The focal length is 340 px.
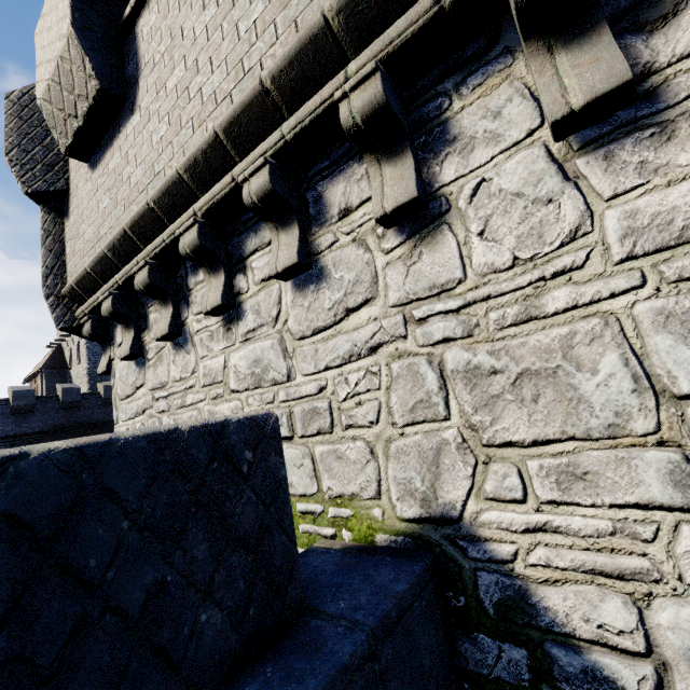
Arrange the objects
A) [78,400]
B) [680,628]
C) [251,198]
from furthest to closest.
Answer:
[78,400] > [251,198] > [680,628]

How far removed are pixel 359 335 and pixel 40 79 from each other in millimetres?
5573

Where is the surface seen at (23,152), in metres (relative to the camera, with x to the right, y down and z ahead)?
(-4.89, -2.92, 5.24)

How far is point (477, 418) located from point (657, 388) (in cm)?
79

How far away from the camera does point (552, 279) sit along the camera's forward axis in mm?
1737

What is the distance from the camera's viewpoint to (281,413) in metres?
2.88

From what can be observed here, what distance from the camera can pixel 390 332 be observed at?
2281 millimetres

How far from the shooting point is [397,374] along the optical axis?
2244 millimetres

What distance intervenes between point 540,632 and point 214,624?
5.17 feet

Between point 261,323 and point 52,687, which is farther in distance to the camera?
point 261,323

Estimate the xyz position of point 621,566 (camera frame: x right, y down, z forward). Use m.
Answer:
(1.24, 0.99, 1.54)

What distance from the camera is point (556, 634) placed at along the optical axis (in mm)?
1682

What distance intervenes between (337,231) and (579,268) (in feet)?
5.14

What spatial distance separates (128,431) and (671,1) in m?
2.88

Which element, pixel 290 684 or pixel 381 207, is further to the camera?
pixel 381 207

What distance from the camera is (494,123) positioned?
1928 millimetres

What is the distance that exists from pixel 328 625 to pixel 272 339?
2017 millimetres

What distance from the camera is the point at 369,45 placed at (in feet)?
7.07

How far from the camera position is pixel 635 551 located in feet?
4.98

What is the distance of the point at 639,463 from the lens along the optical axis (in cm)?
152

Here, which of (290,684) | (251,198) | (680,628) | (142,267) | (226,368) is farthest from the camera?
(142,267)

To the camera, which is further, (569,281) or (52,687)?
(569,281)

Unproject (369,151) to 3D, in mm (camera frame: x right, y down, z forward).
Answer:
(159, -1272, 2268)
